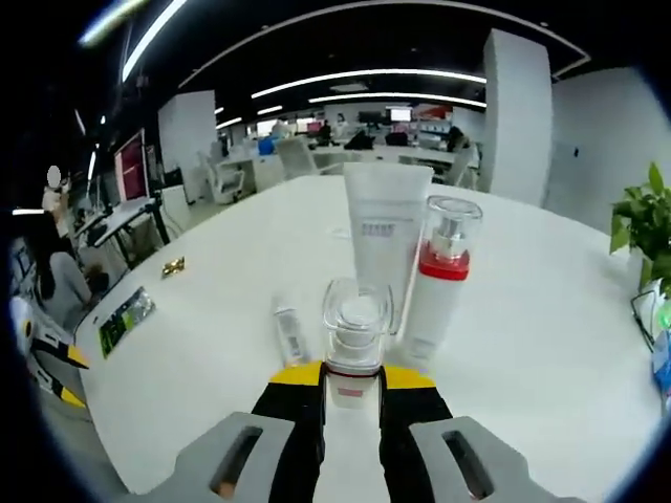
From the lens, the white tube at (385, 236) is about 0.5ft away.
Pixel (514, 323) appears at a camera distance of 0.8ft.
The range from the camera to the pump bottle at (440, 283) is 0.5ft.
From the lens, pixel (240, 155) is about 8.6ft away.
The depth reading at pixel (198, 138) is 9.8ft.
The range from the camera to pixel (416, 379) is 0.3ft.
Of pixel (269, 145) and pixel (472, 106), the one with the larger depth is pixel (472, 106).
